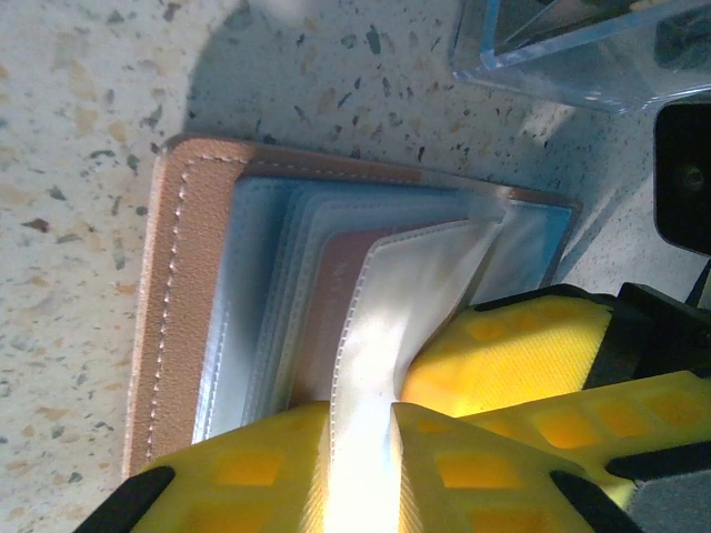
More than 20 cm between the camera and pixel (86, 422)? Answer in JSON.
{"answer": false}
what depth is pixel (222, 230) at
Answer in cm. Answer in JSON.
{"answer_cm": 7.3}
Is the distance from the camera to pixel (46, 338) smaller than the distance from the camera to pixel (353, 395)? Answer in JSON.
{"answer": true}
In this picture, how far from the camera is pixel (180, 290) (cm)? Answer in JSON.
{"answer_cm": 7.4}
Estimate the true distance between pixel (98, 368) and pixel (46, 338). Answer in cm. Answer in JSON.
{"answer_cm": 1.0}
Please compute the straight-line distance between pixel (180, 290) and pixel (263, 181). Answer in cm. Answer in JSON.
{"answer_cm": 2.3}
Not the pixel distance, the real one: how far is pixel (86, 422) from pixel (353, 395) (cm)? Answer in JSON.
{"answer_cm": 5.8}
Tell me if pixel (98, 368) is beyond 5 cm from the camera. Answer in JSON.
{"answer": true}
